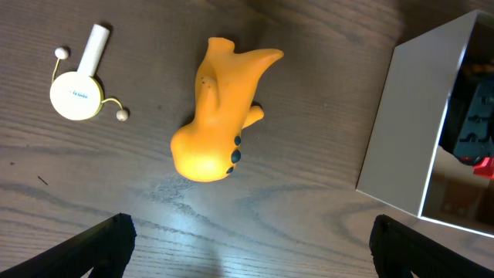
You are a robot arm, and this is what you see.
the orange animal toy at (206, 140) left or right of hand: Left
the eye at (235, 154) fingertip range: 14.2 cm
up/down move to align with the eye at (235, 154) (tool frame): Down: 4.4 cm
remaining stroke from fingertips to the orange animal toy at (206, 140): 13.2 cm
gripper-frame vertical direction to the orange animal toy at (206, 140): Down
